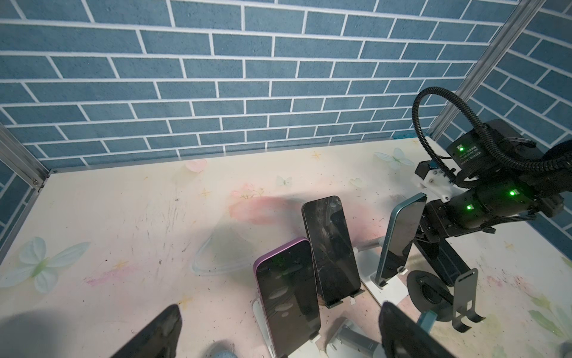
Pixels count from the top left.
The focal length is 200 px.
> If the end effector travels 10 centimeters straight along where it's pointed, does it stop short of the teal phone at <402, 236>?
yes
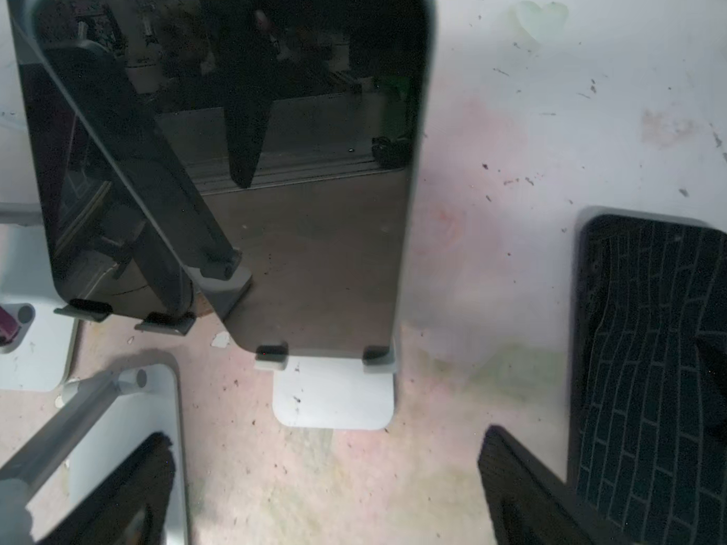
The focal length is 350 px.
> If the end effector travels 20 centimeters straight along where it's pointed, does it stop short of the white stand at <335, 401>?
no
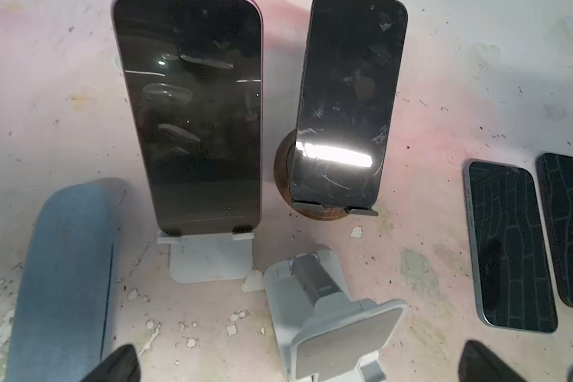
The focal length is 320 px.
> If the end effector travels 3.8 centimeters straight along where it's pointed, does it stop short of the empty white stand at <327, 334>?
yes
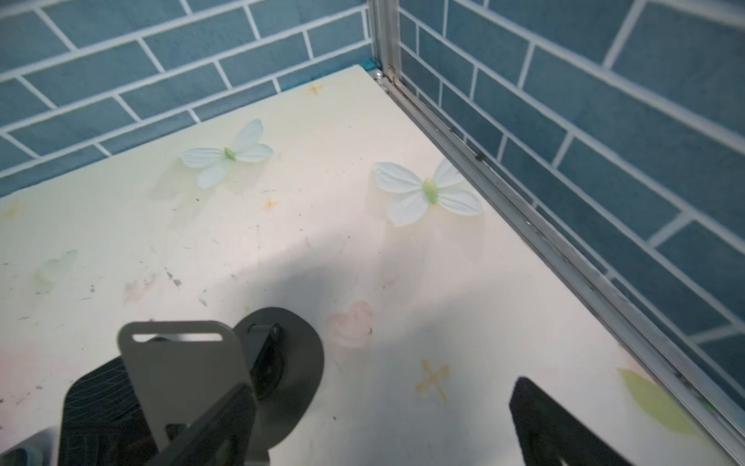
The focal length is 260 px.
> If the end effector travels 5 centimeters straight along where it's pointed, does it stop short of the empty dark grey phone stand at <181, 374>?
no
